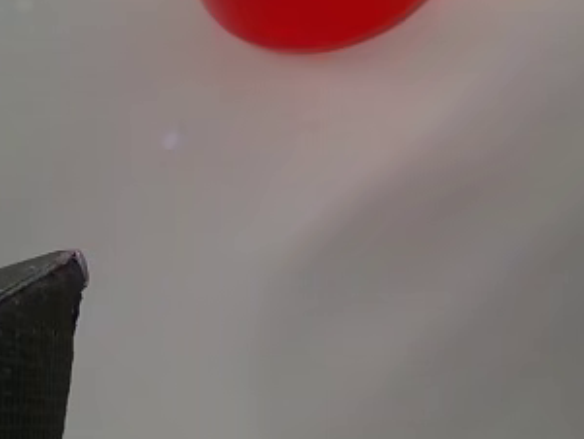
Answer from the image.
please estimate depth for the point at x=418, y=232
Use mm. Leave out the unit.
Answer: 175
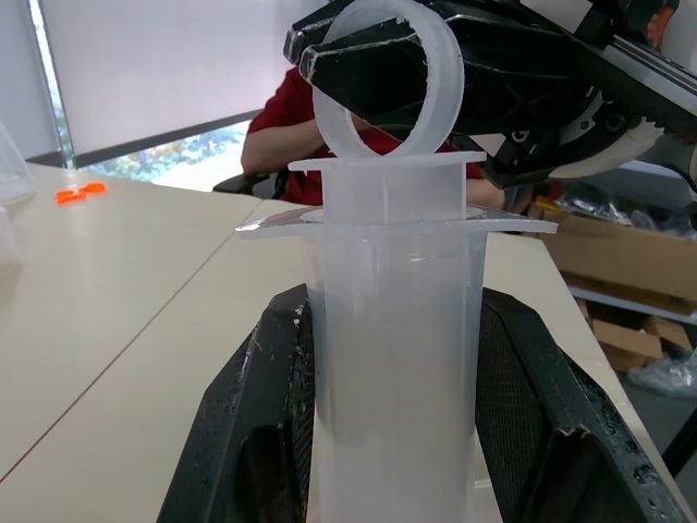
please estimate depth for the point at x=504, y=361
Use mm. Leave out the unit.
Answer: 74
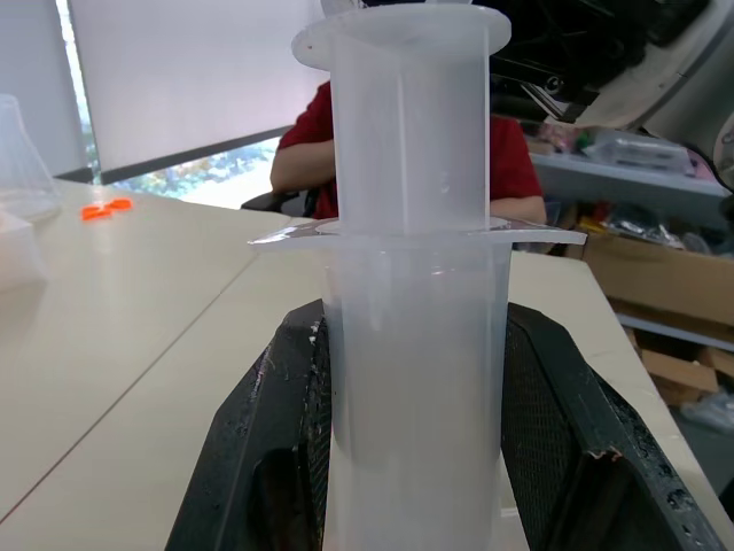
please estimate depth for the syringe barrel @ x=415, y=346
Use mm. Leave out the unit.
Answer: 78
